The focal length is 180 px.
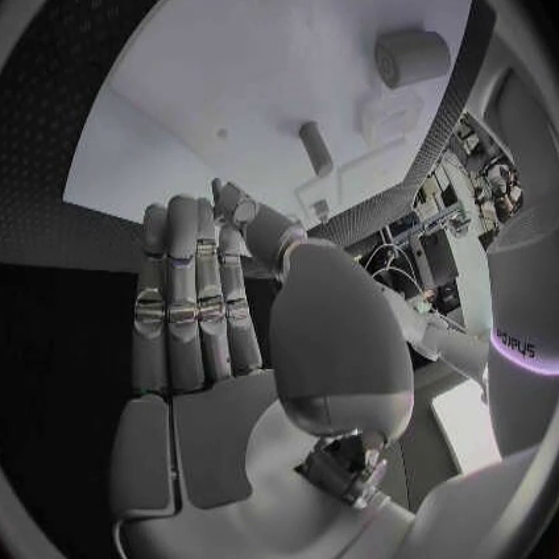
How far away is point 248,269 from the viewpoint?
20.48 inches

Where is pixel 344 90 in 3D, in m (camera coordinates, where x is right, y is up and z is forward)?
(0.059, 0.127, 0.112)

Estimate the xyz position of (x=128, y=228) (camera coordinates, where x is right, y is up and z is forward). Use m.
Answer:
(-0.184, 0.049, 0.162)

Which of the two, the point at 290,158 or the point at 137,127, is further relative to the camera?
the point at 290,158

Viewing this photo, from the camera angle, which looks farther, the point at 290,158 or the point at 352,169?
the point at 352,169

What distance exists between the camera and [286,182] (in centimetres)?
21.0

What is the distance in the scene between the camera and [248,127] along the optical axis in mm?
115

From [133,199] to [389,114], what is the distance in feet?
0.878

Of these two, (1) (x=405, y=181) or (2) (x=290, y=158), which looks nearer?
(2) (x=290, y=158)

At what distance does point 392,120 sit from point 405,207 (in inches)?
19.46

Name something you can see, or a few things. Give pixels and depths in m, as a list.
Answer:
- peg [314,145]: 0.123 m
- board [255,74]: 0.081 m

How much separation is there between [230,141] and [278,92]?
1.92 inches

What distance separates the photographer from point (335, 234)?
0.518m

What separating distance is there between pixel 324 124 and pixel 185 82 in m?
0.126

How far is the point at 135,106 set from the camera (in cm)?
6.3

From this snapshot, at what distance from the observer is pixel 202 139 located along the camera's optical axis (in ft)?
0.352

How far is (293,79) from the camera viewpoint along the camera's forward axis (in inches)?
3.64

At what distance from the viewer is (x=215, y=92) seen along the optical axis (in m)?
0.082
